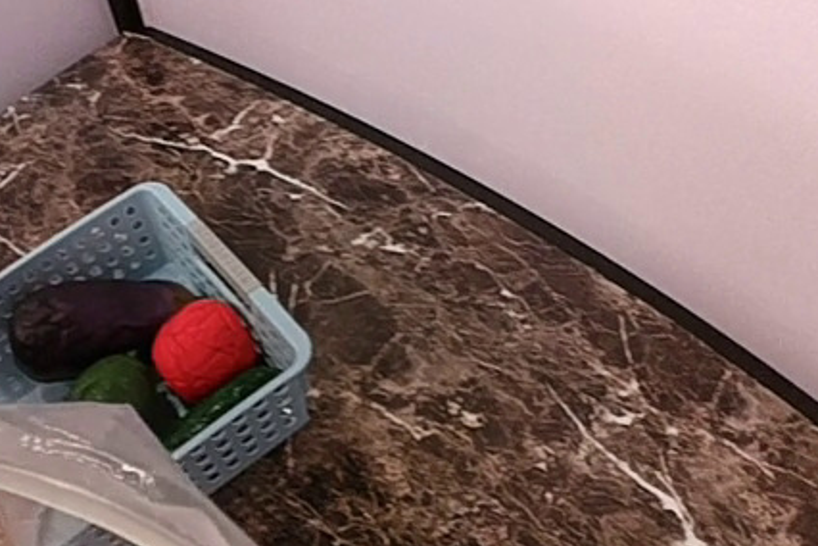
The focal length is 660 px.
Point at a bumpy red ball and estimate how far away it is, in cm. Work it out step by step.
Pixel: (206, 345)
Endpoints: (162, 374), (240, 322)
Size in pixels = sqrt((240 - 162)^2 + (374 - 322)^2) = 94 px
Actual size: about 6.1 cm
Distance from the camera = focal length * actual size / size in pixels = 660 * 6.1 / 94 = 42.8 cm
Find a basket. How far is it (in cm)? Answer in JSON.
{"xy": [143, 235], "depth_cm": 48.3}
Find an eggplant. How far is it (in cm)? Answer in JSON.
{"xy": [70, 325], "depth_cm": 41.4}
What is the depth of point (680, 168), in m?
0.408
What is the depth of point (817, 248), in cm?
36.2
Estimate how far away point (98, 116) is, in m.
0.644
